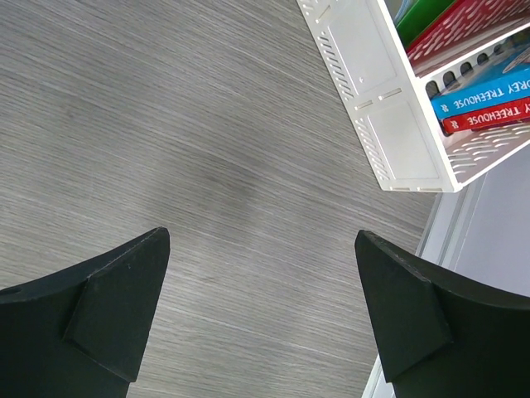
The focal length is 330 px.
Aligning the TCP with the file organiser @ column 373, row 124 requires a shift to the right.
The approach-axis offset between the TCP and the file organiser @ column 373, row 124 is 142 millimeters.
